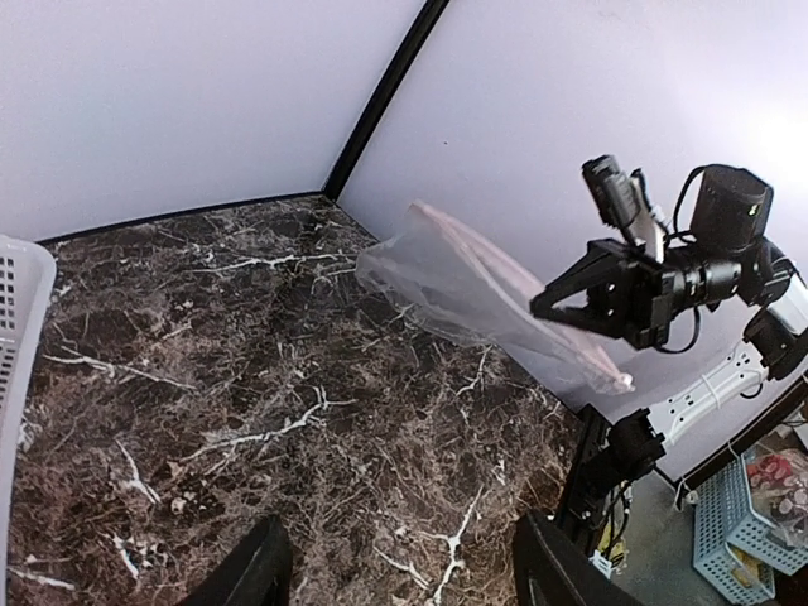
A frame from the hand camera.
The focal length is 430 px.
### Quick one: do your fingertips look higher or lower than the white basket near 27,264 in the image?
Lower.

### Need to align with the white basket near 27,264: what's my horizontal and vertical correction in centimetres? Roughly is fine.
Left: 33 centimeters and up: 0 centimeters.

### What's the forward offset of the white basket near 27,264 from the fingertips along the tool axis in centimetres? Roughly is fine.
21 centimeters.

